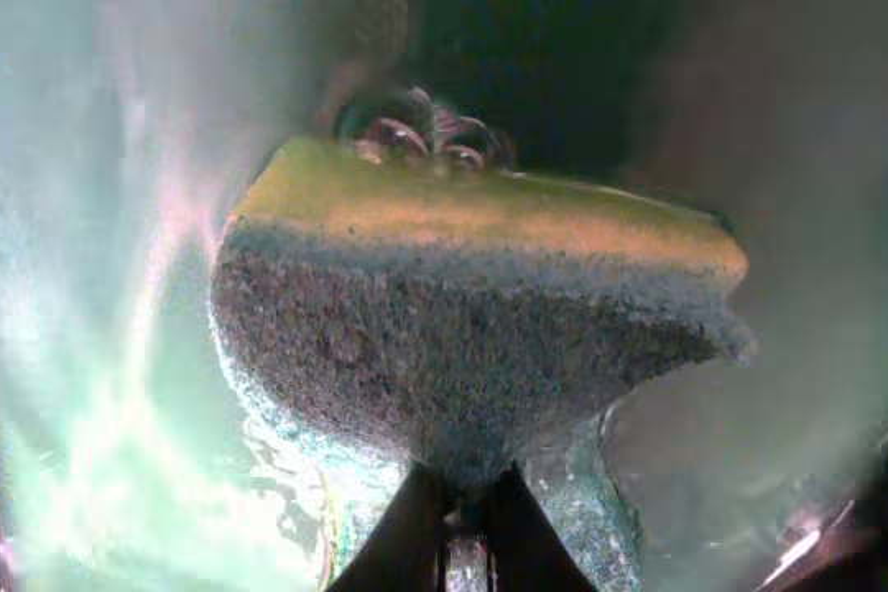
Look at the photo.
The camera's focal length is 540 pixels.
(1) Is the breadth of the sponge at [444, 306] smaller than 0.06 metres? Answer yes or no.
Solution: yes
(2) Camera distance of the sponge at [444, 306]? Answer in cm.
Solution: 7.3 centimetres
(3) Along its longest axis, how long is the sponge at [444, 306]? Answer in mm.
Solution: 71 millimetres
